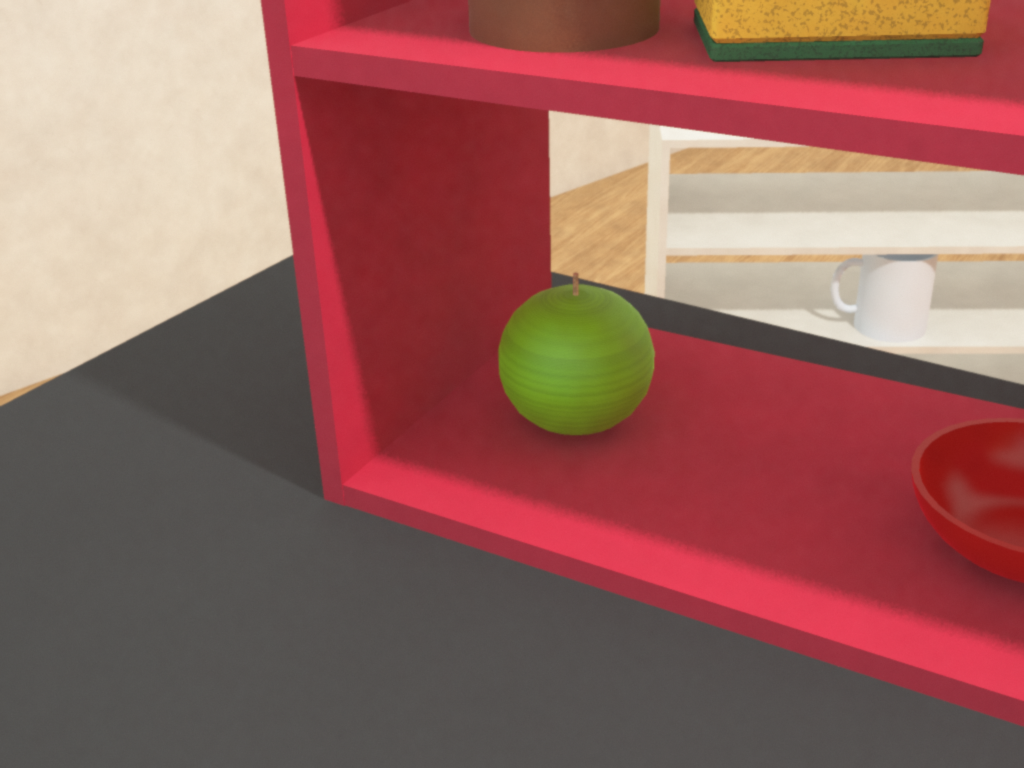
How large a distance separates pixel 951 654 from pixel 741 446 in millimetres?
148

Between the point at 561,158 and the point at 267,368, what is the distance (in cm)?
259.1

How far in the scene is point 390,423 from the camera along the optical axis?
0.554 metres

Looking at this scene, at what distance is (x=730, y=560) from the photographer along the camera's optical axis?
47.6cm

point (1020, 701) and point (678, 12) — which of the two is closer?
point (1020, 701)

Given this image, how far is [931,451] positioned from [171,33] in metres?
2.118

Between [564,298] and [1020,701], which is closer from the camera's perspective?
[1020,701]

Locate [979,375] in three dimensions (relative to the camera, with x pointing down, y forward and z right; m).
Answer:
(-0.004, 0.620, 0.242)

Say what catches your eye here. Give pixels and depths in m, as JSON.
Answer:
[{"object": "sponge", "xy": [840, 29], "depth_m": 0.391}]

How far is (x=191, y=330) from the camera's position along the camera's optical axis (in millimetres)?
691

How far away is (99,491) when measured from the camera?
0.551m

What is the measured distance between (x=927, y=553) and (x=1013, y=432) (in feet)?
0.233

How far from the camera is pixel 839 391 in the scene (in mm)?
589

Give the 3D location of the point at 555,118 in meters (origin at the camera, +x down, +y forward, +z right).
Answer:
(-0.684, 3.092, 0.112)

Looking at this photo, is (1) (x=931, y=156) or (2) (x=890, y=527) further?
(2) (x=890, y=527)

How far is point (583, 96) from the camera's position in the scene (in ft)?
1.266

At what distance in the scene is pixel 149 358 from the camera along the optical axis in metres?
0.662

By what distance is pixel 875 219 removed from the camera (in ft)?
5.038
